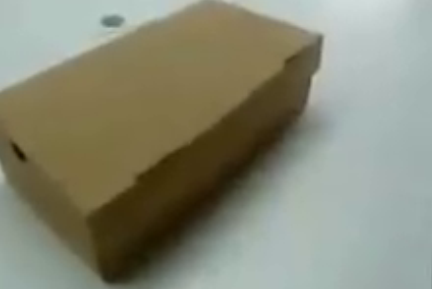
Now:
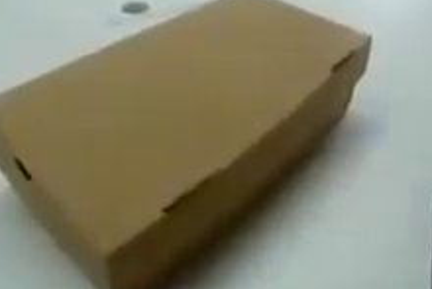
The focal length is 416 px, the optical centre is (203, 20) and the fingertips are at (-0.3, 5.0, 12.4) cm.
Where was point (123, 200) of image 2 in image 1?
[104, 171]
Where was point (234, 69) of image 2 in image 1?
[198, 65]
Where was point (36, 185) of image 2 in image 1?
[29, 164]
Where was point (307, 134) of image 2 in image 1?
[269, 120]
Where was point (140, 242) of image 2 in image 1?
[119, 206]
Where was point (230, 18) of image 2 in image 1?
[196, 24]
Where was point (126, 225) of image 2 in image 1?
[106, 190]
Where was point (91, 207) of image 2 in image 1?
[77, 177]
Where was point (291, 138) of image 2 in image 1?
[252, 122]
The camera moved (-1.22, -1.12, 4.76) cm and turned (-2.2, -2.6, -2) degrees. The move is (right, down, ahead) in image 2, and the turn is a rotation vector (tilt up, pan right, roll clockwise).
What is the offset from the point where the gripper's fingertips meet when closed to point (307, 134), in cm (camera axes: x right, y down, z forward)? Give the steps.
In image 1: (269, 120)
Lens distortion: small
Without the rotation = (269, 120) rotated by (2.2, 2.6, 2) degrees = (285, 107)
Shift in y = 107 - 134 = -27 px
Pixels from centre = 107 - 20 = 87 px
Depth = (focal length * move down - pixels from centre * move ahead) / shift = (416 * (-1.12) - 87 * 4.76) / (-27) = (-465.92 - 414.12) / (-27) = -880.04 / (-27) = 32.6 cm
Right of the camera ~ 8.5 cm
Down from the camera ~ 9.4 cm
From the fingertips = (right, down, depth) - fingertips = (8.5, 9.4, 32.6) - (-0.3, 5.0, 12.4) = (8.8, 4.4, 20.2) cm
Between the fingers? no
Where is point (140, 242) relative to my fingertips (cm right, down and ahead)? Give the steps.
In image 1: (119, 206)
Lens distortion: too large to triangulate
Depth ~ 18.7 cm
Right of the camera ~ -3.2 cm
Down from the camera ~ 11.3 cm
From the fingertips = (right, down, depth) - fingertips = (-3.2, 11.3, 18.7) - (-0.3, 5.0, 12.4) = (-2.9, 6.3, 6.3) cm
Between the fingers? no
